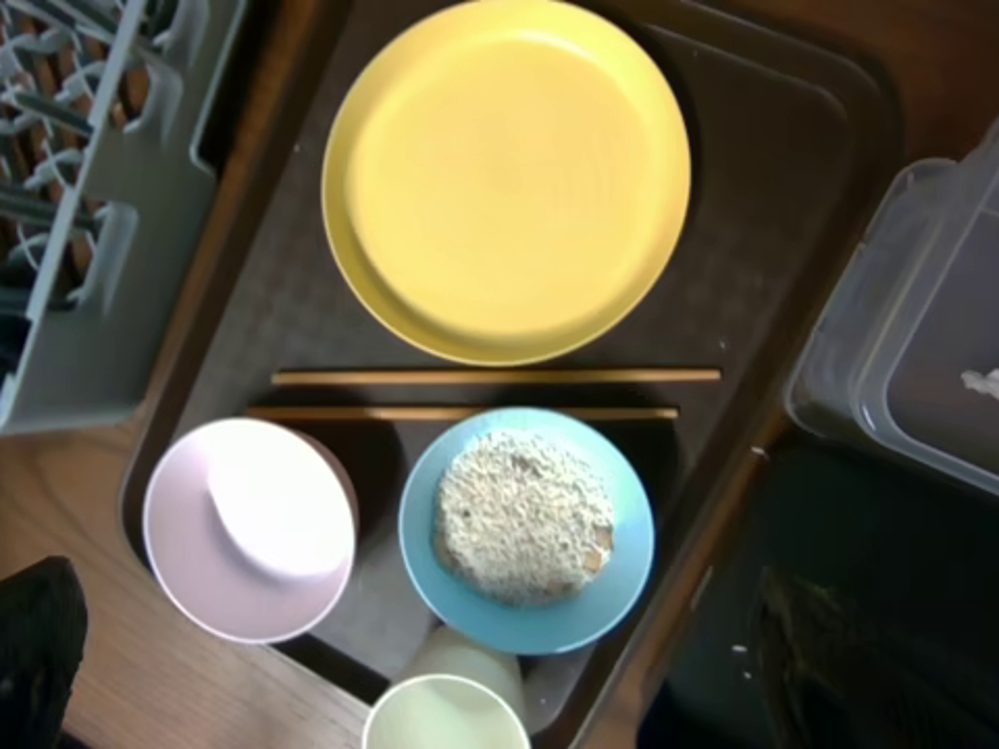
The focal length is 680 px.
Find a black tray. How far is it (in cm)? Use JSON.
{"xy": [791, 115], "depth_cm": 32.8}
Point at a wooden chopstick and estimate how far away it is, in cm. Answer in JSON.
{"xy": [667, 412], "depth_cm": 34.7}
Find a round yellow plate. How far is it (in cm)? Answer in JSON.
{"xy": [508, 165], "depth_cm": 35.8}
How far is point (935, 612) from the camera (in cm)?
32.5
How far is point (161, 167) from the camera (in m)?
0.35
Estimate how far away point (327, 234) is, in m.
0.38
